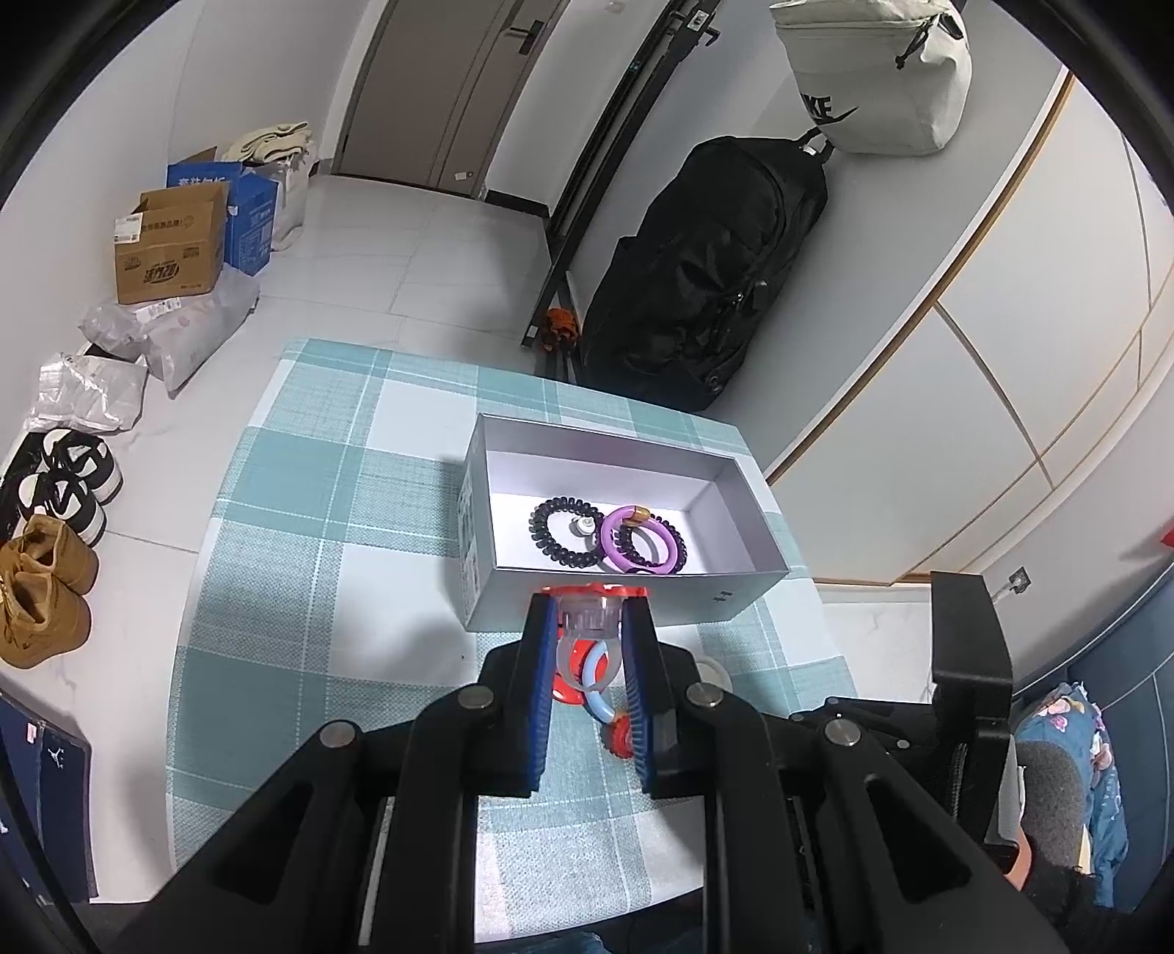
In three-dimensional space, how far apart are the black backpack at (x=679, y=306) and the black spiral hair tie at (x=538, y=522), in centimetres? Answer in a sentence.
I'd say 37.0 centimetres.
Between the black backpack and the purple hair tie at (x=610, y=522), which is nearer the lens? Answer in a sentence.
The closer one is the purple hair tie.
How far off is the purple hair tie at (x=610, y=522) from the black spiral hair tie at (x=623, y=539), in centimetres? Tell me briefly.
Roughly 2.4 centimetres.
